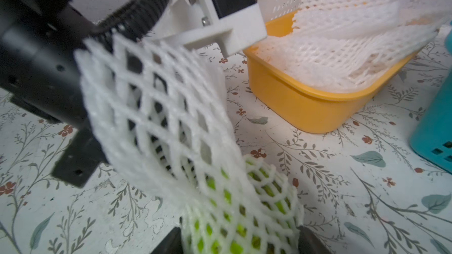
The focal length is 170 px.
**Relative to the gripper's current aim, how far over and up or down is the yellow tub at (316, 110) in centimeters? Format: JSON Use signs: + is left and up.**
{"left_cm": -7.4, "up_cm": 3.8}

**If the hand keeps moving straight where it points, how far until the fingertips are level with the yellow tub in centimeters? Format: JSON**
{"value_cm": 10.4}

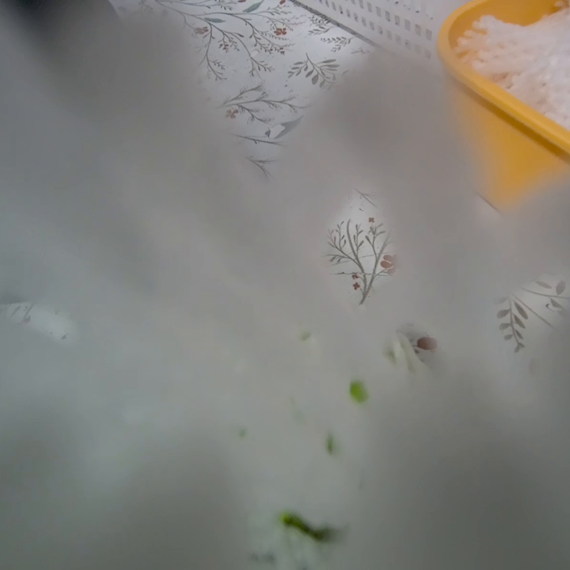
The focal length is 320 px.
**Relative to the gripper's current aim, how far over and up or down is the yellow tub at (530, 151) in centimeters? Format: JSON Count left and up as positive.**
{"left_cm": -9.9, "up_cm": 7.1}

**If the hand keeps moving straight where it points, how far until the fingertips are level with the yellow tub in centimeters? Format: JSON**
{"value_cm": 9.6}

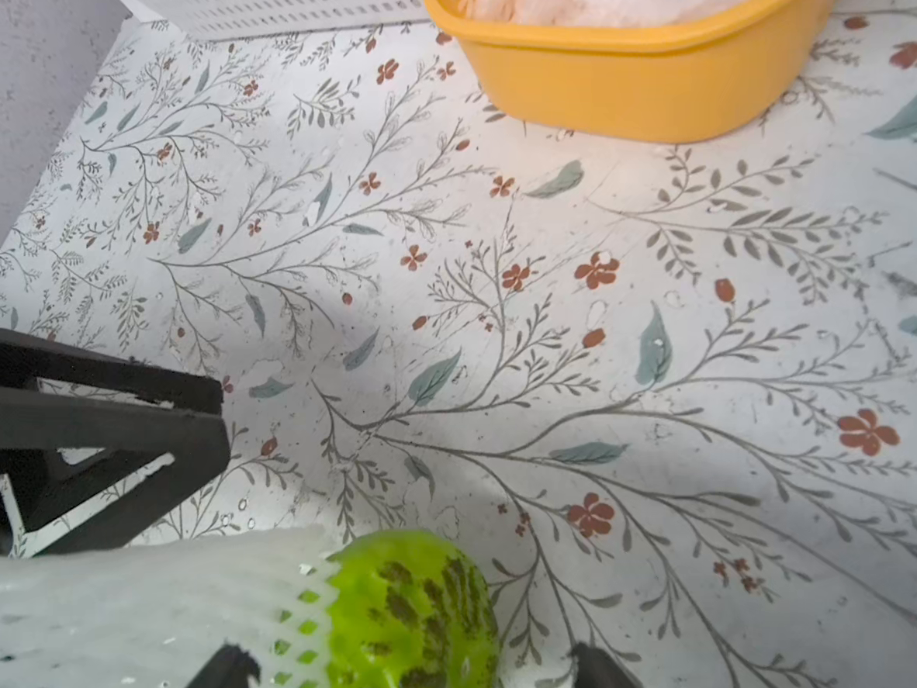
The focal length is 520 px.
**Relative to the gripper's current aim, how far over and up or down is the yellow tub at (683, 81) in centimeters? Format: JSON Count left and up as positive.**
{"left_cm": -9.6, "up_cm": 9.5}

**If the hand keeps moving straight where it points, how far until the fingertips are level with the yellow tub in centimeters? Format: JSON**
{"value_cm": 15.0}

